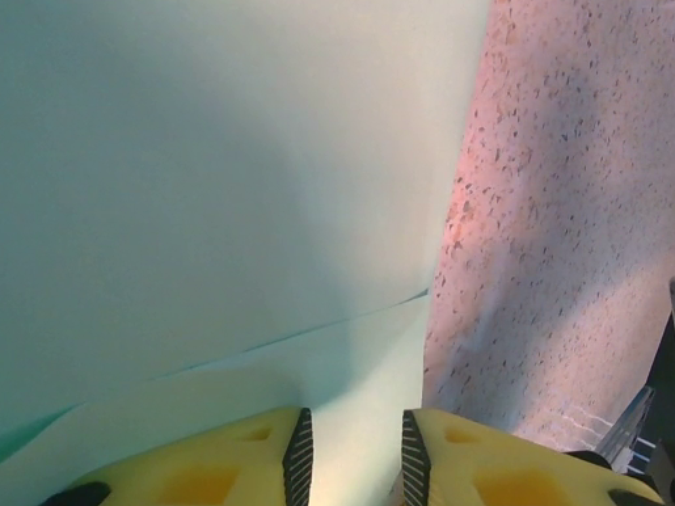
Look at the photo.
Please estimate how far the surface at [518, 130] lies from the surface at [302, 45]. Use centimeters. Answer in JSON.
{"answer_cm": 7.6}

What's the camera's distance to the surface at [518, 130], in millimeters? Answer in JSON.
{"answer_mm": 127}

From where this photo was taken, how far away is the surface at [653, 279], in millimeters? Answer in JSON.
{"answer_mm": 345}

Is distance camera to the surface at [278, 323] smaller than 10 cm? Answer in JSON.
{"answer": true}

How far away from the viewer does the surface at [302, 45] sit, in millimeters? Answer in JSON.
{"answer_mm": 71}

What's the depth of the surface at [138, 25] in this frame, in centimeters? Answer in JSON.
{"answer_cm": 5.5}

